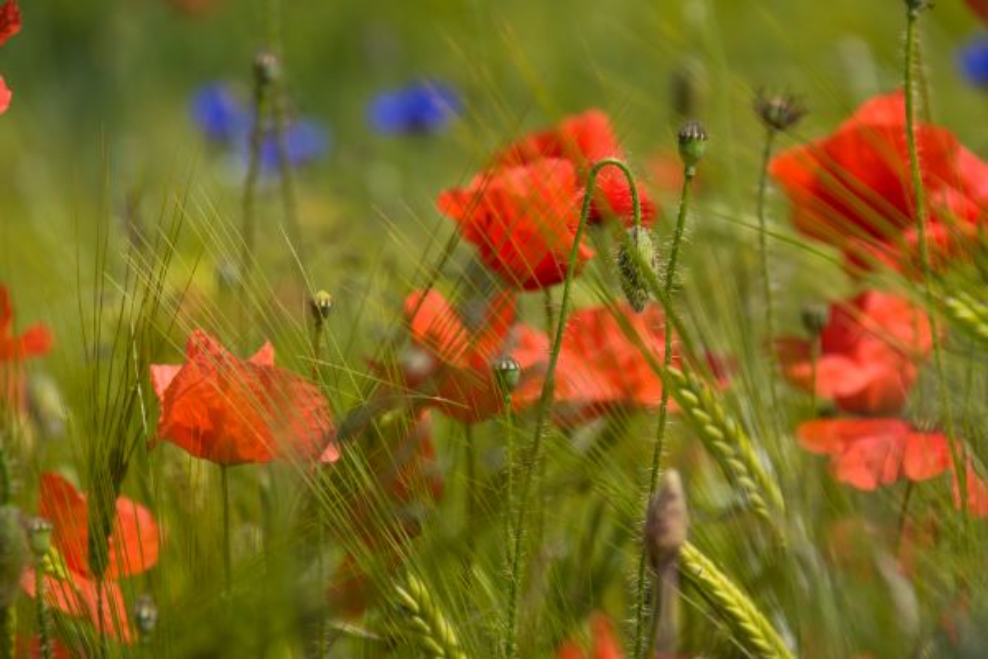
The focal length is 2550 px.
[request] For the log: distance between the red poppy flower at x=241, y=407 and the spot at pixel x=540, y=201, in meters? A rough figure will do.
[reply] 0.11 m
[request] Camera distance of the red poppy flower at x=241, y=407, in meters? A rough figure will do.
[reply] 0.73 m
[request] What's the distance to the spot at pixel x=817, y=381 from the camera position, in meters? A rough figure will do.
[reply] 0.88 m
